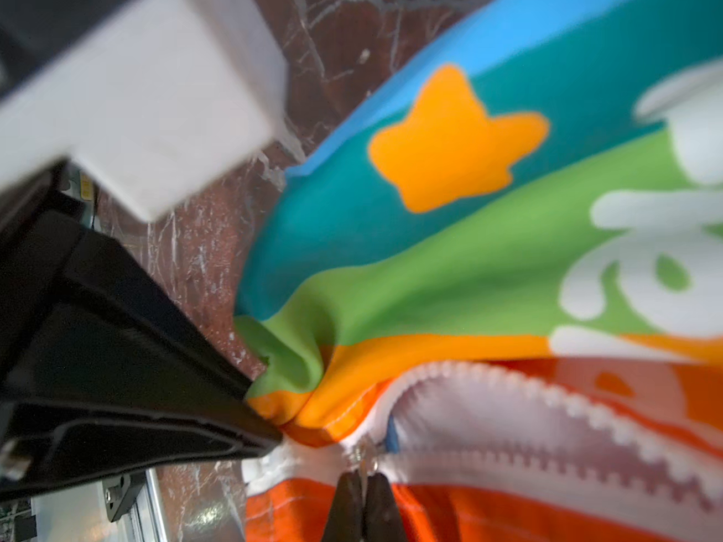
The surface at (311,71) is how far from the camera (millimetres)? Approx. 148mm.
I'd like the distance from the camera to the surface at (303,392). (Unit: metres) Approx. 0.117m.
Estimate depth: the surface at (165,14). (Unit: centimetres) Approx. 4.1cm.
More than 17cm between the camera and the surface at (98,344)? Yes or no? No.
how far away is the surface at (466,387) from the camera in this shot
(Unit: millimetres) Approx. 88mm.
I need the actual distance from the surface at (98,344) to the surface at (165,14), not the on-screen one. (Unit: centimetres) Approx. 7.3cm.
